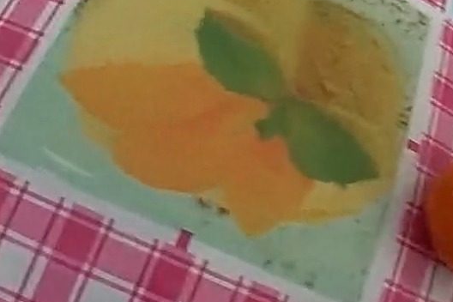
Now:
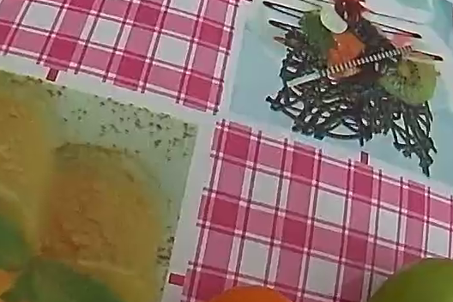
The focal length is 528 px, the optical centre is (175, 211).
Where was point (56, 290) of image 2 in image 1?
[308, 129]
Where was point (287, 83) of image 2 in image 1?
out of view
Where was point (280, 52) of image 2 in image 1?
out of view
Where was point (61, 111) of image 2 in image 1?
out of view
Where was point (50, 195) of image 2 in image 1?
[305, 41]
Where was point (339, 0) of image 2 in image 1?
out of view
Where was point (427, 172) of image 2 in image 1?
out of view
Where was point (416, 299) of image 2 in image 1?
out of view
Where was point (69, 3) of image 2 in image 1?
out of view
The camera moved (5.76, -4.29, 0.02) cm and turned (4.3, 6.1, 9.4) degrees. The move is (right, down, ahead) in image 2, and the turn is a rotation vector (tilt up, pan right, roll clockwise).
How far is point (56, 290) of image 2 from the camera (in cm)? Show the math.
In image 1: (308, 129)
Lens distortion: small
With the camera's turn undone = (308, 129) rotated by (-4.3, -6.1, -9.4) degrees = (237, 155)
Shift in x = 237 - 56 = 181 px
Pixels from centre = 237 - 175 = 62 px
Depth = (focal length · move right - pixels from centre · move ahead) / shift = (528 · 5.76 - 62 · 0.02) / 181 = (3041.28 - 1.24) / 181 = 3040.04 / 181 = 16.8 cm
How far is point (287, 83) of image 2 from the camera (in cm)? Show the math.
In image 1: out of view, so can't triangulate
Depth ≈ 20.5 cm
